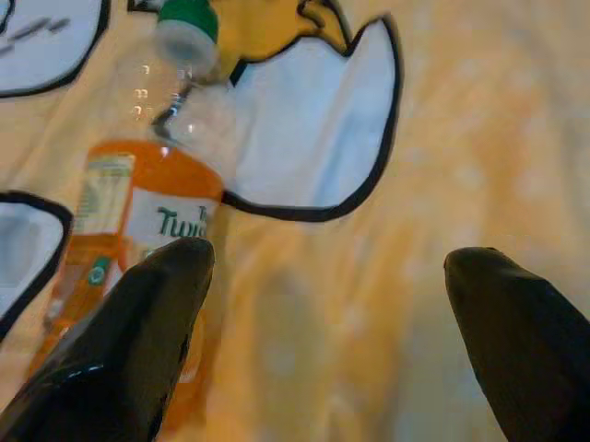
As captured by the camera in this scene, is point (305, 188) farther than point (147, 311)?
Yes

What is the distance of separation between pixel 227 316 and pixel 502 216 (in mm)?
119

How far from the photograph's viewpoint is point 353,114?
177mm

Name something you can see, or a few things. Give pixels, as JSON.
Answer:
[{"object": "green cap", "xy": [188, 20]}]

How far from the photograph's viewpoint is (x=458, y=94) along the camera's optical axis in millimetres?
173

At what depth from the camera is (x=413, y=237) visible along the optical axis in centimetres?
15.0

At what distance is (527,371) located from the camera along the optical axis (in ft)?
0.219

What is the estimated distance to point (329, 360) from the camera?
0.142 meters

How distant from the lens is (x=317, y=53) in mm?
194

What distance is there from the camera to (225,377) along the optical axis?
147 mm

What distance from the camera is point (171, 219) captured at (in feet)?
0.474

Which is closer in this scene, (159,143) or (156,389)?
(156,389)

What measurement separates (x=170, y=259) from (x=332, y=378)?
0.087 metres

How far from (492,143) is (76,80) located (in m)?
0.227

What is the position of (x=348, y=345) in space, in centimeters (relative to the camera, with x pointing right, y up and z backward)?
(1.9, -4.7, -14.2)

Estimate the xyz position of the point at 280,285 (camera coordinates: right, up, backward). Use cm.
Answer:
(-0.7, -2.7, -15.7)
